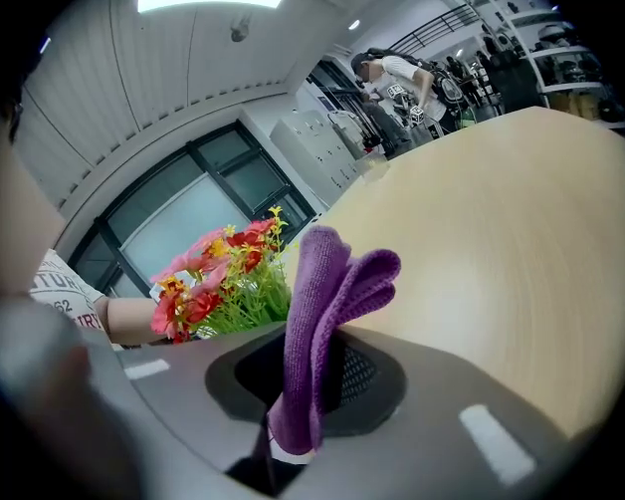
Of the pair the folded purple cloth seen at 329,286 and pixel 403,192, the one farther out is pixel 403,192.
A string stretched from pixel 320,326 to the folded purple cloth seen at 329,286 would measure 0.020 m.
The estimated distance from pixel 182,165 to pixel 295,119 is 1.892 m.
The actual distance between pixel 326,190 and pixel 295,302 is close to 2.363 m.
The camera's distance to pixel 326,190 comes out to 2.225 m.
Pixel 182,165 lies at roughly 1.733 m from the camera.
